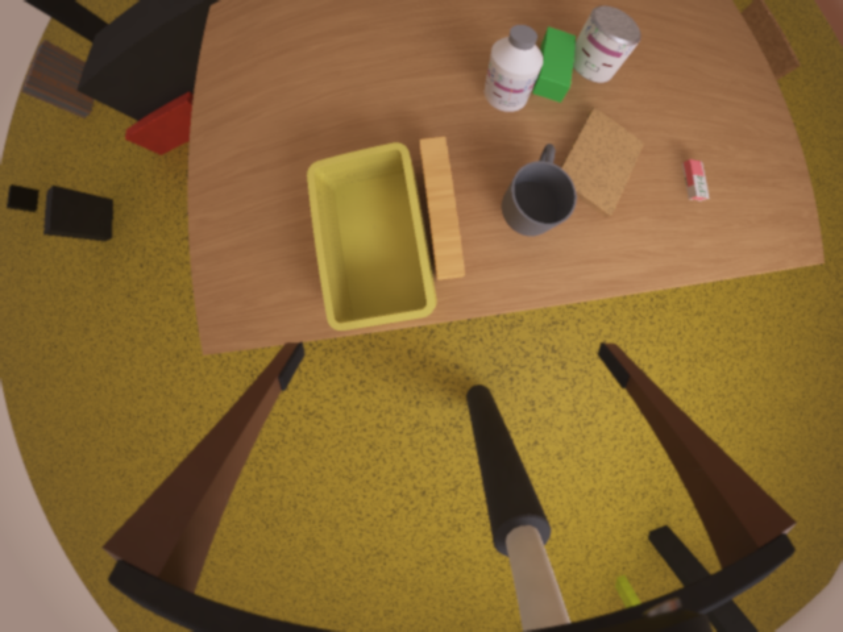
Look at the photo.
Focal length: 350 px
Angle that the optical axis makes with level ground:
85 degrees
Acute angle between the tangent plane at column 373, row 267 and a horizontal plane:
0 degrees
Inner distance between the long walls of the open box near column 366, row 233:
9.9 centimeters
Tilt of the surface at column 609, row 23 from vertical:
89 degrees
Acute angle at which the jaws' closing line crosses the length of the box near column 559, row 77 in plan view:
76 degrees
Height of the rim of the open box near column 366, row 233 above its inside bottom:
7.6 centimeters
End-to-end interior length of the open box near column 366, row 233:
17.4 centimeters
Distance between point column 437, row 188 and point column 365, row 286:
15.1 centimeters
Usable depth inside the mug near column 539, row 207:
6.6 centimeters
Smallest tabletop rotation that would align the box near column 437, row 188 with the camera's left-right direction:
83 degrees
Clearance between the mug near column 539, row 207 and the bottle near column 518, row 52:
7.6 centimeters
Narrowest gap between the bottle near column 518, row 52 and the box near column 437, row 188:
10.5 centimeters
